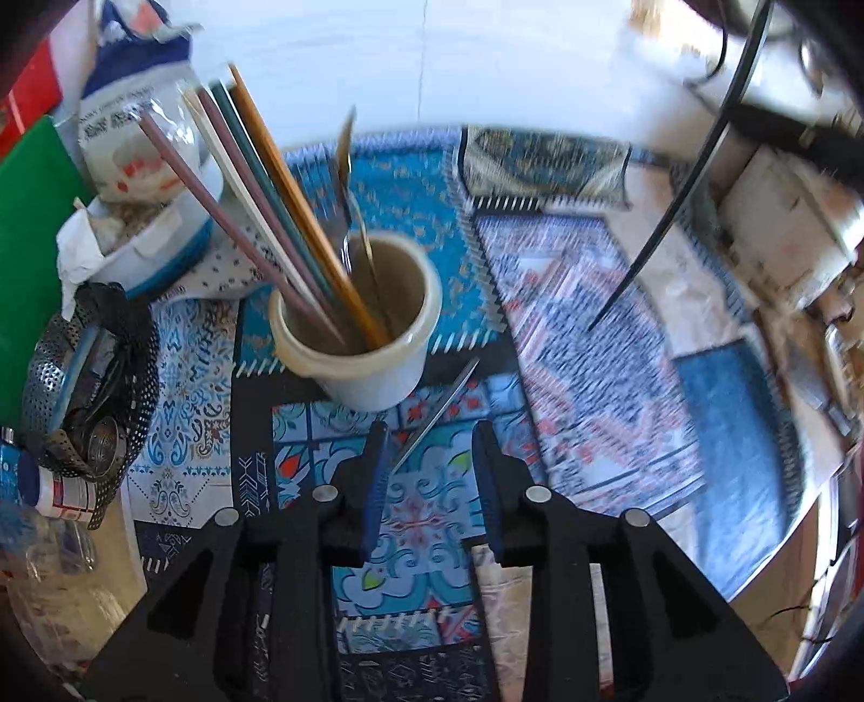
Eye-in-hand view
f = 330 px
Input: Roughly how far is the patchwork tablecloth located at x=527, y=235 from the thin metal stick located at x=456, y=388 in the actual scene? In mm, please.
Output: roughly 180 millimetres
